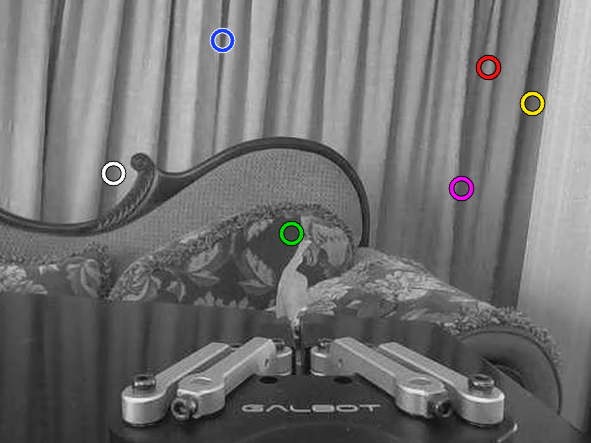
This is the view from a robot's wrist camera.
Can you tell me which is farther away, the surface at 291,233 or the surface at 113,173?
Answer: The surface at 113,173.
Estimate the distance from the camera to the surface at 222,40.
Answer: 220 cm.
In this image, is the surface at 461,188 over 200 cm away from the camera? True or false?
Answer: True.
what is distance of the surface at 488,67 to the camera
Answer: 245 cm.
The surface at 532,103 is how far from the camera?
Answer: 247 cm.
